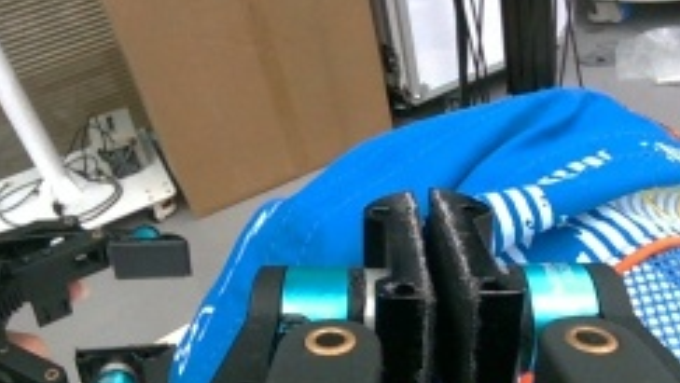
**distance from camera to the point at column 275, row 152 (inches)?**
72.5 in

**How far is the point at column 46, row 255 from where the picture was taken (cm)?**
31.0 cm

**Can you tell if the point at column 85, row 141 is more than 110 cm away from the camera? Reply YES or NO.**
YES

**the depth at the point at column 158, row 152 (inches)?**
78.8 in

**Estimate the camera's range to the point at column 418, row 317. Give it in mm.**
81 mm

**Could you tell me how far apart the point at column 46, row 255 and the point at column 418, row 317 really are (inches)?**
11.0 in

